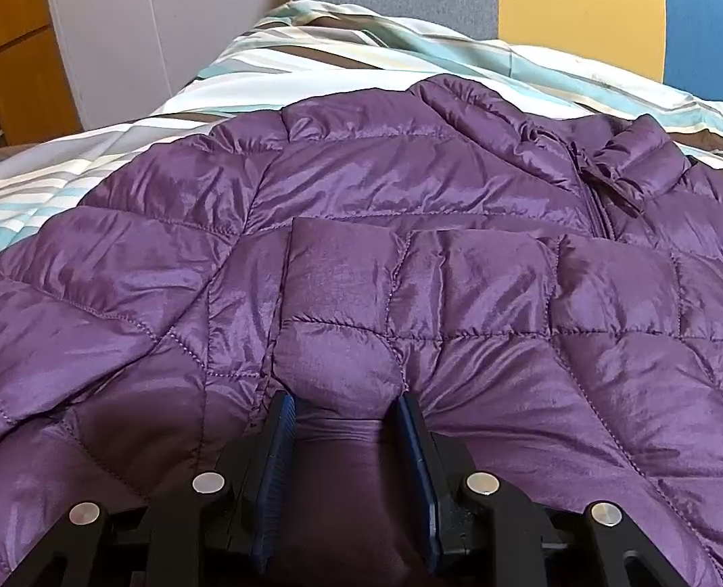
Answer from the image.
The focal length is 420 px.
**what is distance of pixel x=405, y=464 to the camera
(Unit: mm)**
That's 93 millimeters.

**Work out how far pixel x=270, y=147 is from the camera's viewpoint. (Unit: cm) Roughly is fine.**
It's about 18 centimeters away.

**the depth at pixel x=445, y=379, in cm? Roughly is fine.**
About 11 centimeters from the camera.

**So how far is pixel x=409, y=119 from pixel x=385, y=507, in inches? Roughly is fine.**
My estimate is 7 inches.

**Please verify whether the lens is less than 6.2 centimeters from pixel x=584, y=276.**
No.

